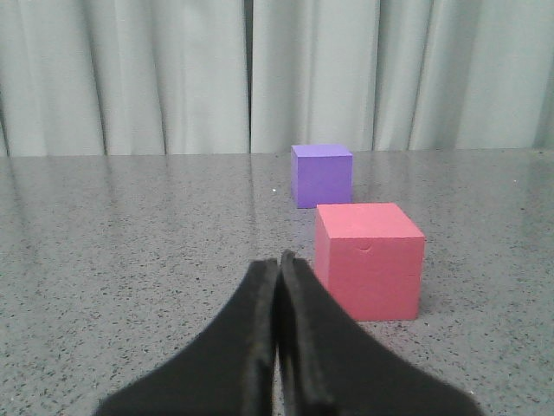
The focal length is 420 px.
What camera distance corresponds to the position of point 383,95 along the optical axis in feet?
2.33

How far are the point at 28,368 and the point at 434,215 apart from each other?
1.252 ft

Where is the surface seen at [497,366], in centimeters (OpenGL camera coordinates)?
(12.3, -9.9, -23.9)

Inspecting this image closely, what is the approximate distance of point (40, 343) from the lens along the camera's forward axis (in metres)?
0.26

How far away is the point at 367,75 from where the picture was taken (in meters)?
0.68

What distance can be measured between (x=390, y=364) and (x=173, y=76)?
2.224 ft

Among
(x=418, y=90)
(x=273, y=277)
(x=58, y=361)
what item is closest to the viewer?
(x=273, y=277)

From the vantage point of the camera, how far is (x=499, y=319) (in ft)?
0.92

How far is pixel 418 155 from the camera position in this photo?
70.0 cm

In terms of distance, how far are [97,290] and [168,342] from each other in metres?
0.09

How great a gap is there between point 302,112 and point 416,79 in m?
0.19

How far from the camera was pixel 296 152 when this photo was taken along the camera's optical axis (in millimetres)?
474

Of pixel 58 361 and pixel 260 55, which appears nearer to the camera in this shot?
pixel 58 361

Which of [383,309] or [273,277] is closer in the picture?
[273,277]

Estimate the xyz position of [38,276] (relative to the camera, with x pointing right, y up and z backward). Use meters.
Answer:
(-0.192, -0.070, -0.343)

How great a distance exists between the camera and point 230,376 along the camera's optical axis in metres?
0.06

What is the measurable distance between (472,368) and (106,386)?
199 mm

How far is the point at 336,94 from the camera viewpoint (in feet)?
2.27

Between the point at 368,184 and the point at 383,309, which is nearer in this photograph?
the point at 383,309

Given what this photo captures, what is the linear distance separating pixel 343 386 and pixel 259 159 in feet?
2.08

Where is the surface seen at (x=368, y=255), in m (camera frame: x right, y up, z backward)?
(0.056, -0.041, -0.262)

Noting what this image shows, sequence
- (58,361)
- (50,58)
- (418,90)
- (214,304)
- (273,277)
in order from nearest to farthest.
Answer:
(273,277), (58,361), (214,304), (50,58), (418,90)

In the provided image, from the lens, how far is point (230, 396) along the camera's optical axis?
5.8 cm
